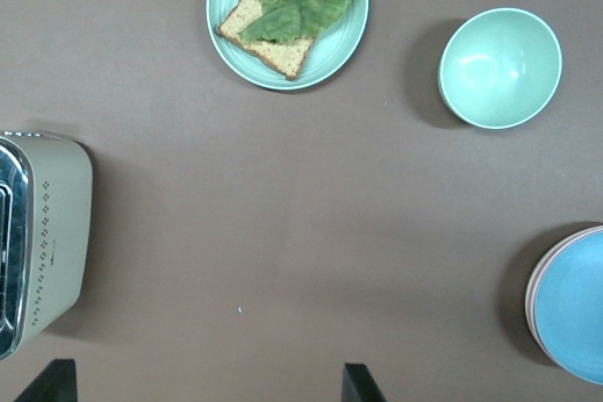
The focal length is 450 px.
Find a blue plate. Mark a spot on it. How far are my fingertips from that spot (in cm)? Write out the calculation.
Where the fingertips would meet: at (210, 387), depth ~ 16.4 cm
Blue plate: at (334, 47), depth ~ 56.9 cm
Ahead = object depth - fingertip depth = 56.9 - 16.4 = 40.5 cm
Right of the fingertips ~ 13.2 cm
Down from the fingertips ~ -27.9 cm
Distance = sqrt(ahead**2 + right**2 + down**2) = sqrt(40.5**2 + 13.2**2 + (-27.9)**2) = 50.9 cm
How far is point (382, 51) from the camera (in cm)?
57.4
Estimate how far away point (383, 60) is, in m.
0.57
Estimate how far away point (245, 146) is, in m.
0.60
